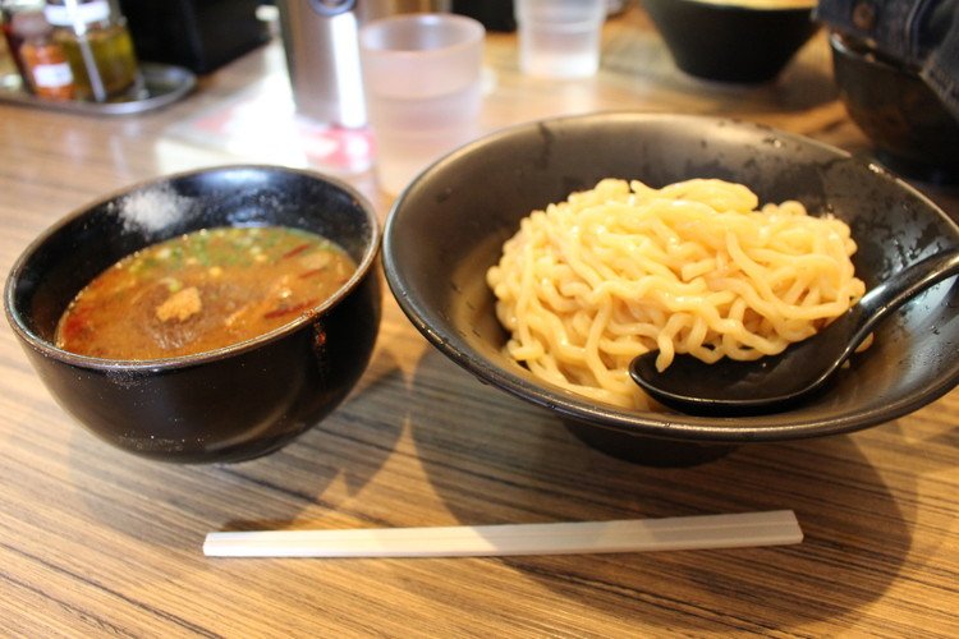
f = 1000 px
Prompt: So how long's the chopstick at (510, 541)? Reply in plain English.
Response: The estimated length of the chopstick at (510, 541) is 197 mm.

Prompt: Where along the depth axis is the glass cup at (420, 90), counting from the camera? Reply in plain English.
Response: The scene depth at the glass cup at (420, 90) is 533 mm.

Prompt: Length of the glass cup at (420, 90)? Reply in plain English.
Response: The object referred to as the glass cup at (420, 90) is roughly 101 mm long.

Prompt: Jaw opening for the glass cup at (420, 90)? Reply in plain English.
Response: The width across the glass cup at (420, 90) works out to 66 mm.

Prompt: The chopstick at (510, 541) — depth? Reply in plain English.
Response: The range from the camera to the chopstick at (510, 541) is 332 mm.

